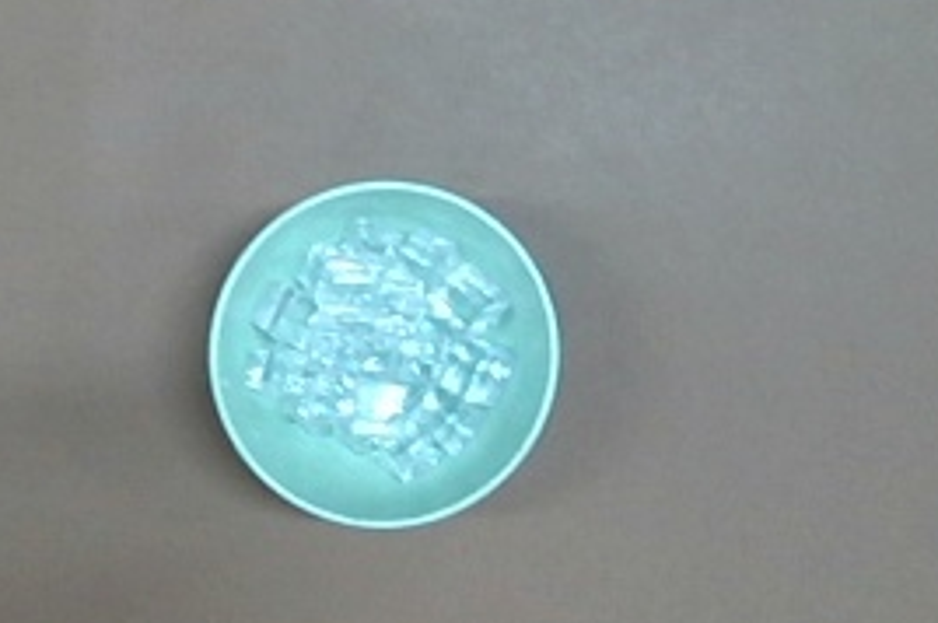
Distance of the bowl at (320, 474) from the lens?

Its depth is about 0.558 metres.

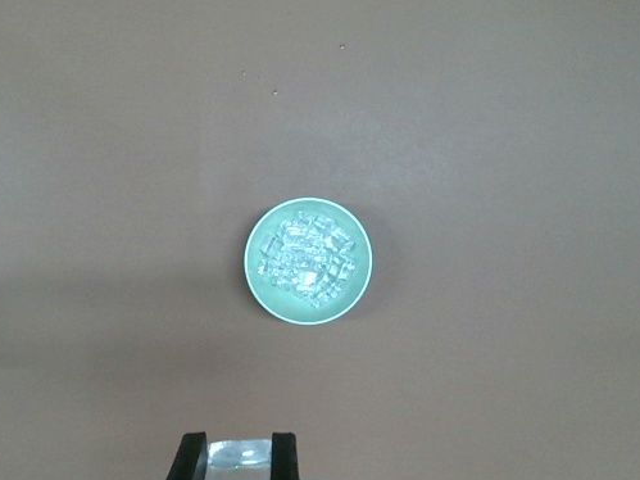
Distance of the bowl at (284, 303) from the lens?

Its depth is about 0.557 metres.

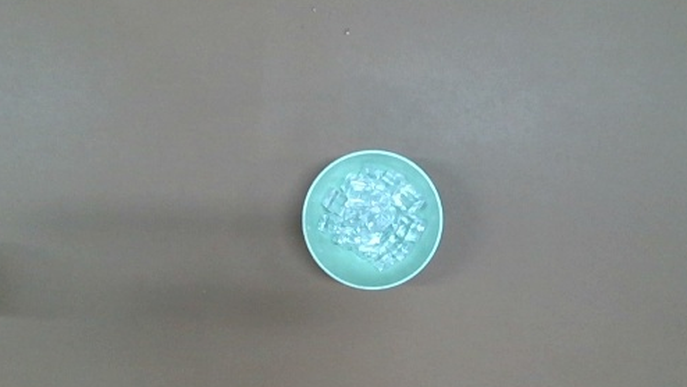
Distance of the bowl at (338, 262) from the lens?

Its depth is about 0.549 metres.

